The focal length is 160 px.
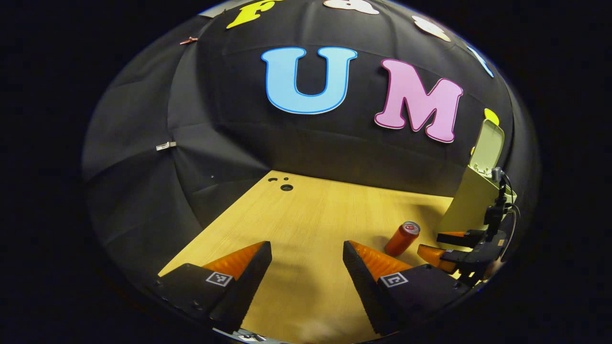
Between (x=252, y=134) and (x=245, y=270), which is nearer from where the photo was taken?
(x=245, y=270)

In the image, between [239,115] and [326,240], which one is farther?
[239,115]

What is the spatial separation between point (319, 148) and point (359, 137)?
0.167m

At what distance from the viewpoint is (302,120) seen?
0.540 metres

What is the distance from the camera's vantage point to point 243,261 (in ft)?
0.336

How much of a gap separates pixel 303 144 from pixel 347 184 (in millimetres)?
290

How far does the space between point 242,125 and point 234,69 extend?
30.2cm

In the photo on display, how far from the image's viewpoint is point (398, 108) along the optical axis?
1.367 ft

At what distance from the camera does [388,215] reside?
1.609ft

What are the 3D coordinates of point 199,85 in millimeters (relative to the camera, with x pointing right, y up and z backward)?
(-469, 455, -430)

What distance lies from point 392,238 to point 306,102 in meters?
0.565

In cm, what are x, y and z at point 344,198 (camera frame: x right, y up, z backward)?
(15.2, -9.9, -58.2)

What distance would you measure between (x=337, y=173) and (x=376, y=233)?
1.087ft

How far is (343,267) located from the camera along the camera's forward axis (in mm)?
300

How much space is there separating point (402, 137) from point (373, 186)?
0.917 ft

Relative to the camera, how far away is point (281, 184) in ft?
2.145

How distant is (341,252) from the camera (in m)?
0.344

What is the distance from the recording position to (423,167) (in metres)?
0.513

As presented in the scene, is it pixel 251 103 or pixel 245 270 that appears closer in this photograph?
pixel 245 270

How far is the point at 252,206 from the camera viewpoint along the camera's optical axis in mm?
496

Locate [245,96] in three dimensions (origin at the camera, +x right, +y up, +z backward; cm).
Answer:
(-24.9, 37.0, -50.7)

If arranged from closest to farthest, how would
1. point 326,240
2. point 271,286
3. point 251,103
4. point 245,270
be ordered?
point 245,270 → point 271,286 → point 326,240 → point 251,103

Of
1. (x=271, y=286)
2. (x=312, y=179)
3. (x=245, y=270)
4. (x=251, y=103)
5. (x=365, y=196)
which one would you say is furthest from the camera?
(x=312, y=179)
